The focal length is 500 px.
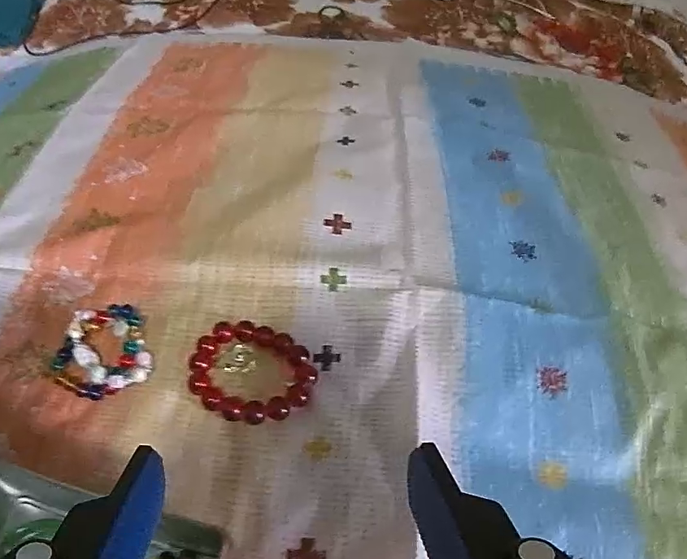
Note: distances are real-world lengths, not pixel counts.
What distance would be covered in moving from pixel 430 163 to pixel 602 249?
16.1cm

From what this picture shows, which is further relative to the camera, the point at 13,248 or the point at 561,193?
the point at 561,193

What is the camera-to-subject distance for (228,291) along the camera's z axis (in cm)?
31.4

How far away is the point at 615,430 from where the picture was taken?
0.864 ft

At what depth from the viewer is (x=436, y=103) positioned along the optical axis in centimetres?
49.7

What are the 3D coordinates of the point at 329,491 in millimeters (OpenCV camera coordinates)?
(-6, 104, 231)

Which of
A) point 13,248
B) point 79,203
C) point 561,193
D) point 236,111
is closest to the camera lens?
point 13,248

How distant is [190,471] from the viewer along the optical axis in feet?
0.778

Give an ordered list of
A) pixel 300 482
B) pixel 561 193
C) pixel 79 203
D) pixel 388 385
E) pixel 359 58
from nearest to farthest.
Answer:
1. pixel 300 482
2. pixel 388 385
3. pixel 79 203
4. pixel 561 193
5. pixel 359 58

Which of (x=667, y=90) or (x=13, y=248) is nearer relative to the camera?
(x=13, y=248)

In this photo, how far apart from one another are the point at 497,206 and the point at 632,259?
0.123m

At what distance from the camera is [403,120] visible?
464 mm

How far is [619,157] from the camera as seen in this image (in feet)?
1.565

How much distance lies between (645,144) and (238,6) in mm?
584

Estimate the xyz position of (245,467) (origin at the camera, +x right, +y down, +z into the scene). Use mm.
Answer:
(-49, 96, 240)

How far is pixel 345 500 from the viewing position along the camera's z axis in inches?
8.96

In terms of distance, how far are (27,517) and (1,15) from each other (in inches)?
32.56

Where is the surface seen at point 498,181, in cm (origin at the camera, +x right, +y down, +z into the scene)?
(13.4, -8.6, 41.3)

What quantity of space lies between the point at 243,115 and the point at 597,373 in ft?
1.235

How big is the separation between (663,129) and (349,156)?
45.2 centimetres

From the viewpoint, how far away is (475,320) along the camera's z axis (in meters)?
0.304

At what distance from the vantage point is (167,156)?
41.2 centimetres

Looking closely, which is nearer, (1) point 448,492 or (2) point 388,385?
(1) point 448,492
